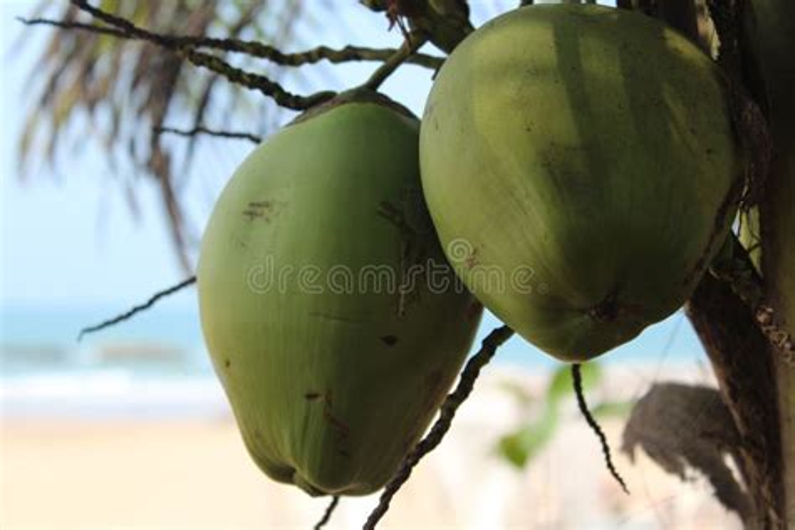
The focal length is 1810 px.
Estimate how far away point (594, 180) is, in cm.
96.1
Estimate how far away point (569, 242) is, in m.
0.968
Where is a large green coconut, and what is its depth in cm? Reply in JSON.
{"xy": [332, 299], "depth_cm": 107.6}
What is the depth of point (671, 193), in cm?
96.9
